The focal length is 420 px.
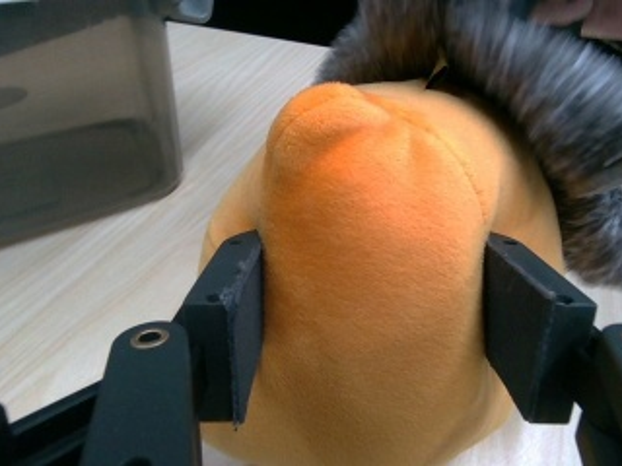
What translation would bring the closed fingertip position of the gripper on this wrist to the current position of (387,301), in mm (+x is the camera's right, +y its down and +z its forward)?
(0, 6, -33)

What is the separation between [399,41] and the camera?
12.5 cm

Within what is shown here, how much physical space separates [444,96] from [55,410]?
0.367 feet

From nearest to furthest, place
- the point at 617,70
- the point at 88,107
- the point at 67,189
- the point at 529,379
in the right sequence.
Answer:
the point at 529,379, the point at 617,70, the point at 88,107, the point at 67,189

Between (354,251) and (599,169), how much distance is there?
8.1 cm

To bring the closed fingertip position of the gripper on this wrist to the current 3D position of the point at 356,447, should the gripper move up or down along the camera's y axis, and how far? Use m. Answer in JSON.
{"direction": "down", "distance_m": 0.037}

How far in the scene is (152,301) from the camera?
0.686 ft

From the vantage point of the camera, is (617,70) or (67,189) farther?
(67,189)

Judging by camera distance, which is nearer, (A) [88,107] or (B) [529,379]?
(B) [529,379]

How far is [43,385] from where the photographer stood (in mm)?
178

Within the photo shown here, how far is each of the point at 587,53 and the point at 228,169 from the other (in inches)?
8.90

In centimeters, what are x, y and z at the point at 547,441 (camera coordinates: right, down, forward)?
(9.1, 8.1, 15.8)

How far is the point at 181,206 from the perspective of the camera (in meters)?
0.26

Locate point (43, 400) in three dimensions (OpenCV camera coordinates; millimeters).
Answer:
(-107, 67, 173)

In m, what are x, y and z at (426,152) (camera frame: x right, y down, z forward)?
(0.022, -0.016, 0.080)

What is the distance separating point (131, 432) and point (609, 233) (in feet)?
0.47

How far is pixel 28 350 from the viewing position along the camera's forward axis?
0.623ft

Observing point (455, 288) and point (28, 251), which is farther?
point (28, 251)

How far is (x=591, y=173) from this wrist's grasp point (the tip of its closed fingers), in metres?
0.07

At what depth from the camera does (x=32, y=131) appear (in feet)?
0.67

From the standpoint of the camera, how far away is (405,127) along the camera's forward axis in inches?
3.23

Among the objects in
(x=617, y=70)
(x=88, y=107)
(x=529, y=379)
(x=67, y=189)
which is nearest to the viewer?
(x=529, y=379)

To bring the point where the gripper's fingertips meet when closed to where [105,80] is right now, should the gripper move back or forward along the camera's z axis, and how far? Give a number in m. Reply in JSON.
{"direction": "forward", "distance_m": 0.095}

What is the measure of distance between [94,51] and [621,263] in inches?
9.07

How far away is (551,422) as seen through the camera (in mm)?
73

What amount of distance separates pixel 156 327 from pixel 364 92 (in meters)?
0.06

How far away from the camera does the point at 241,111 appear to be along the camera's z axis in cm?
35.8
